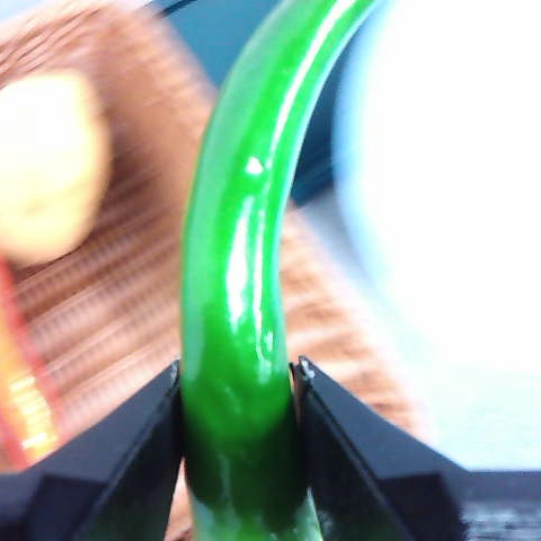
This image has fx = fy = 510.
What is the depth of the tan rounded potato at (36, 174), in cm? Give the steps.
Physical size ≈ 8.6 cm
Edges: (18, 81), (53, 259)
Size in the image = √((53 - 18)² + (259 - 81)²) = 181 px
Distance = focal length · physical size / size in the image = 510 · 8.6 / 181 = 24.2 cm
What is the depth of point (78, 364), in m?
0.272
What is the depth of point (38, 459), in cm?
8.3
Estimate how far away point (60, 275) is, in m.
0.281
